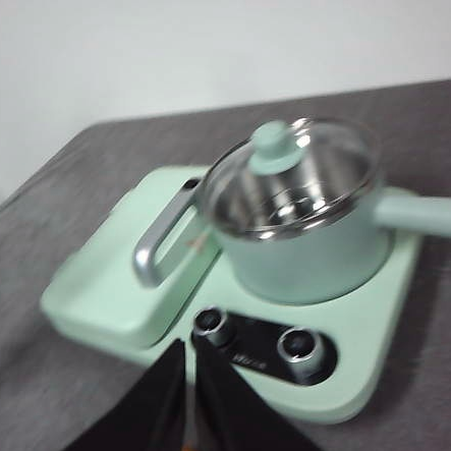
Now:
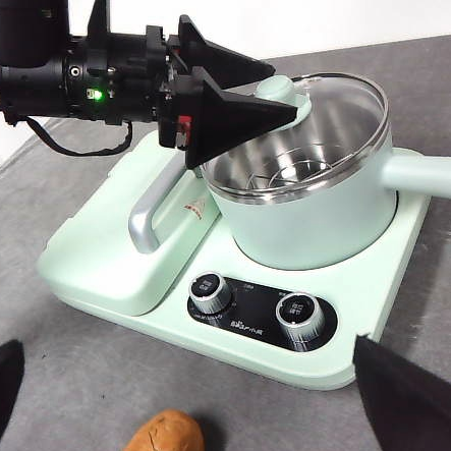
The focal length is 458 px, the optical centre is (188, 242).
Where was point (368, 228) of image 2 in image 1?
[365, 264]
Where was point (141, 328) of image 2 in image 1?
[143, 362]
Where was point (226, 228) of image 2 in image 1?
[227, 264]
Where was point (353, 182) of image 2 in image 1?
[348, 221]
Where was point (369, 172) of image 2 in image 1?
[362, 212]
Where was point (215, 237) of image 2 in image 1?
[216, 272]
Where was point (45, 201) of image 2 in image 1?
[48, 235]
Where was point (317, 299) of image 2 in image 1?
[318, 334]
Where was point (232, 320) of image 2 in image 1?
[235, 353]
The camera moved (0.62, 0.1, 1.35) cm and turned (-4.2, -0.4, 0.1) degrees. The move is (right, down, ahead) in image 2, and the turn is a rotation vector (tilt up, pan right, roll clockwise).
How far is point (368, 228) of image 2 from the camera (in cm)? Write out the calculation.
Same point in image 1: (365, 264)
Lens distortion: small
With the camera's turn undone = (365, 264) rotated by (4.2, 0.4, -0.1) degrees = (369, 230)
Parallax in y = 230 - 228 = 2 px, too small to triangulate
Depth by eye ≈ 36.9 cm
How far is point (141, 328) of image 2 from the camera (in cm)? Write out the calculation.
Same point in image 1: (143, 362)
Lens distortion: small
With the camera's turn undone = (143, 362) rotated by (4.2, 0.4, -0.1) degrees = (147, 327)
Parallax in x = 147 - 141 = 6 px, too small to triangulate
Depth by eye ≈ 44.4 cm
